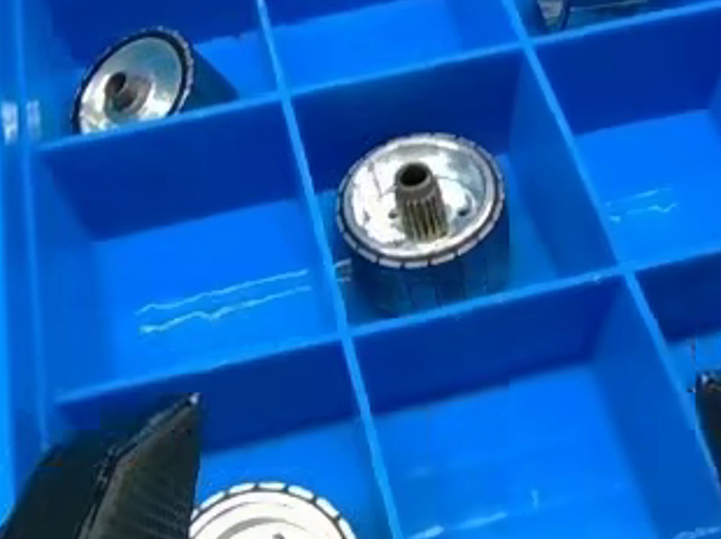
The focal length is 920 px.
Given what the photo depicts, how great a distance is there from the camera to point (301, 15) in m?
0.241

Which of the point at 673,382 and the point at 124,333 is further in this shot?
the point at 124,333

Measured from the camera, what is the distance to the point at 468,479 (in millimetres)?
181

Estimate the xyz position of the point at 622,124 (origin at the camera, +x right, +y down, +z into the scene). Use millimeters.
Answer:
(63, -35, 221)

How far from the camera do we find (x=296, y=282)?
0.679 ft

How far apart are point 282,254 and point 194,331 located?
0.027 m

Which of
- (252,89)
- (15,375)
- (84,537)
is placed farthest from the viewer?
(252,89)

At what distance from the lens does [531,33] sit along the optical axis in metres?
0.234

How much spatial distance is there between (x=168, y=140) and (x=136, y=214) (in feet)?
0.078

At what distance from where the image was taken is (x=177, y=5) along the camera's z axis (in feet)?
0.755

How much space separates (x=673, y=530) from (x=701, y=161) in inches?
3.56

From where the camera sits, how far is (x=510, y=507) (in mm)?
178

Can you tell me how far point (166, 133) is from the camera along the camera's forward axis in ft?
0.619

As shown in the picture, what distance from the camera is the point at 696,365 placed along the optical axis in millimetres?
188

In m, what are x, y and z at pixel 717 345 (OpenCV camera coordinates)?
(0.074, 0.016, 0.189)

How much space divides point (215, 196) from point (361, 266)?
4.4 centimetres

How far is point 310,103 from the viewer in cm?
19.4

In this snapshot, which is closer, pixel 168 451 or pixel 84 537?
pixel 84 537

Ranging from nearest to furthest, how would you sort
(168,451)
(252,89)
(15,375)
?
(168,451), (15,375), (252,89)

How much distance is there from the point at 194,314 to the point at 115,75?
0.056 m

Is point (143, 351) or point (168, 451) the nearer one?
point (168, 451)

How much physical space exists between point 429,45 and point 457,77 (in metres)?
0.043

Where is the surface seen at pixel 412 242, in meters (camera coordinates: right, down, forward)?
(0.010, -0.005, 0.179)
